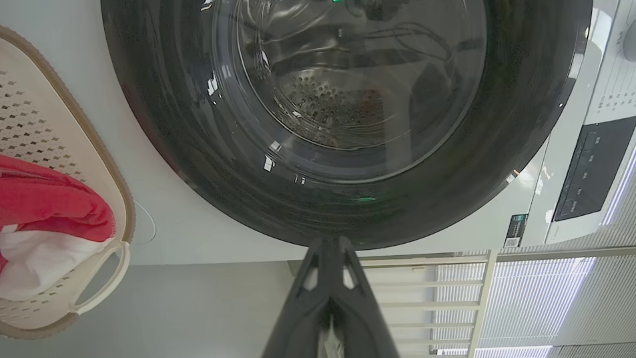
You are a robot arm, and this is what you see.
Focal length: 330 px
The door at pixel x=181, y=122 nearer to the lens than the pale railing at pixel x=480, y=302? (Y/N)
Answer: Y.
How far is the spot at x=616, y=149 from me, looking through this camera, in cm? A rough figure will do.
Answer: Looks like 40cm.
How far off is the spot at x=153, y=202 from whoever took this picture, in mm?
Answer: Roughly 512mm from the viewpoint.
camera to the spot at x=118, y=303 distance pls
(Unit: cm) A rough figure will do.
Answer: That's 60cm.
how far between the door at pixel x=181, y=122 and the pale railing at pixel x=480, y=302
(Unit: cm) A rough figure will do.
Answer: roughly 213cm
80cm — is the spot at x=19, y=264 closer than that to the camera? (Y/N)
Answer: Y.
